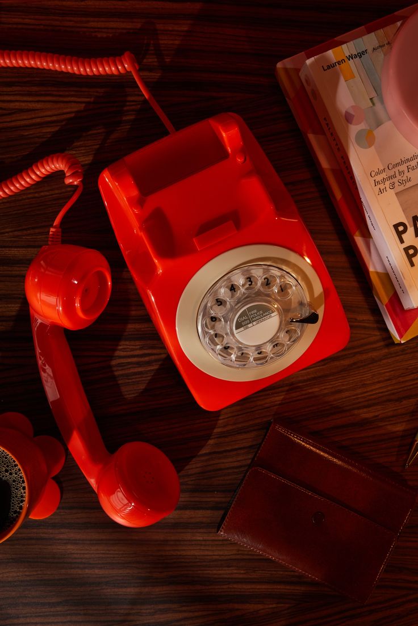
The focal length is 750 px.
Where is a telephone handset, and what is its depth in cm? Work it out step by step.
Pixel: (75, 309)
Opposite edges: (42, 248), (138, 526)
Size in pixels = sqrt((138 - 42)^2 + (526 - 248)^2) = 294 px
Actual size ≈ 20.9 cm
Distance from the camera = focal length * actual size / size in pixels = 750 * 20.9 / 294 = 53.3 cm
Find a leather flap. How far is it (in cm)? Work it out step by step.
Pixel: (309, 533)
Opposite edges: (235, 498), (383, 567)
Size in pixels = sqrt((383 - 235)^2 + (567 - 498)^2) = 163 px
Actual size ≈ 12.5 cm
Distance from the camera = focal length * actual size / size in pixels = 750 * 12.5 / 163 = 57.5 cm
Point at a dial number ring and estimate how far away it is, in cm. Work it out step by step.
Pixel: (251, 316)
Opposite edges: (206, 350), (297, 282)
Size in pixels = sqrt((297 - 206)^2 + (350 - 282)^2) = 114 px
Actual size ≈ 8.1 cm
Distance from the camera = focal length * actual size / size in pixels = 750 * 8.1 / 114 = 53.3 cm
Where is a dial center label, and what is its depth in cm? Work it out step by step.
Pixel: (256, 323)
Opposite edges: (235, 335), (278, 311)
Size in pixels = sqrt((278 - 235)^2 + (335 - 311)^2) = 49 px
Actual size ≈ 3.4 cm
Distance from the camera = focal length * actual size / size in pixels = 750 * 3.4 / 49 = 52.0 cm
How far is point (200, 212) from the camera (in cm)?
50.1
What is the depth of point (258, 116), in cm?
57.6
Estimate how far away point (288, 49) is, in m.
0.573
